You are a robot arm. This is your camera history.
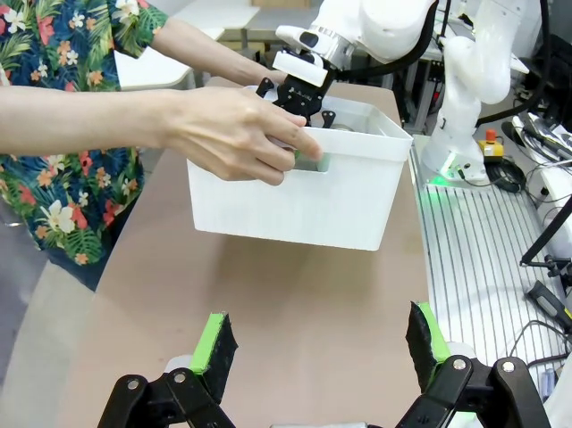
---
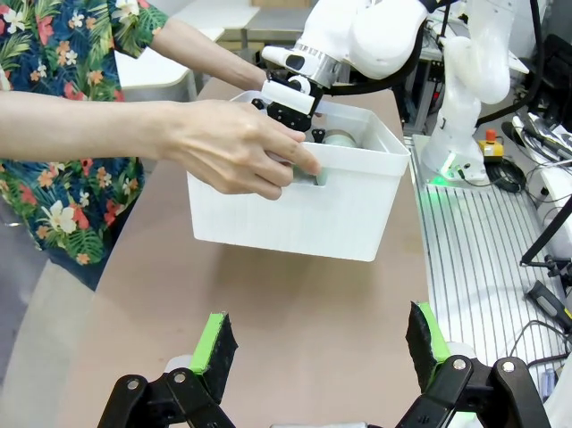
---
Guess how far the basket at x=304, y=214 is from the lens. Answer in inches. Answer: 15.6
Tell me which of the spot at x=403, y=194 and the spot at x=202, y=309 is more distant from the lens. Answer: spot at x=403, y=194
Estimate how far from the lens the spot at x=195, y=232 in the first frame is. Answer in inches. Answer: 24.2
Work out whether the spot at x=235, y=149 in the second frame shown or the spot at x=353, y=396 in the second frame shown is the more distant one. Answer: spot at x=353, y=396 in the second frame shown
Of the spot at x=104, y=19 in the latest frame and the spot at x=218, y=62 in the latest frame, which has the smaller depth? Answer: spot at x=104, y=19 in the latest frame
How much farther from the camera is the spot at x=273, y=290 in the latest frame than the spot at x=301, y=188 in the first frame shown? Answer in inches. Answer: 5.8
